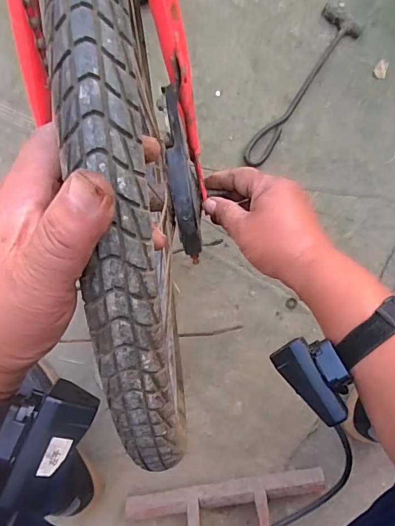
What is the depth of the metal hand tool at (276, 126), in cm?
72.3
